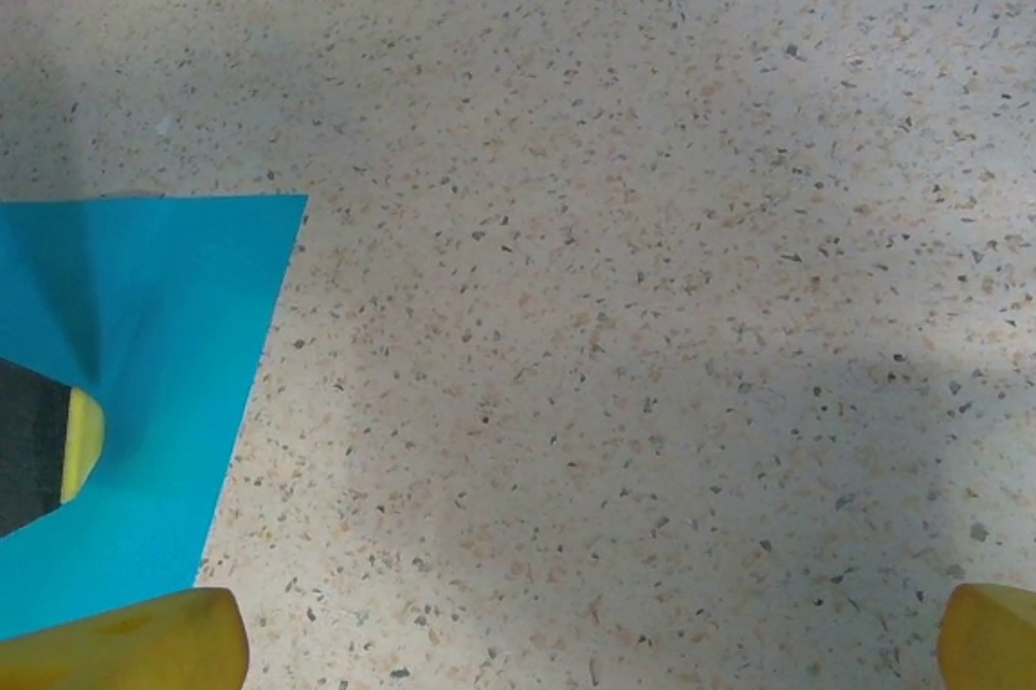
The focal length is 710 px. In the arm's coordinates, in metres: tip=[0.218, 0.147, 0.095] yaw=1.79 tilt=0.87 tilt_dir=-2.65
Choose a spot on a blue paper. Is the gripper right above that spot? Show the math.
Blue paper: at (137, 301)
Going straight down, the gripper lands at: (699, 626)
Gap right in the picture ≈ -0.206 m
Gap up in the picture ≈ 0.119 m
Picture right, in the arm's axes = (cos(yaw), sin(yaw)) = (cos(1.79), sin(1.79)) = (-0.217, 0.976)
Picture up, in the arm's axes = (-sin(yaw), cos(yaw)) = (-0.976, -0.217)
Move = gap right × picture right + gap up × picture up = -0.206 × (-0.217, 0.976) + 0.119 × (-0.976, -0.217) = (-0.071, -0.227) m
New position = tip + move = (0.218, 0.147) + (-0.071, -0.227) = (0.147, -0.080) m
Distance to move = √((-0.071)² + (-0.227)²) = 0.238 m
Lined up (within 0.02 m)? 0.238 ≥ 0.02, so no
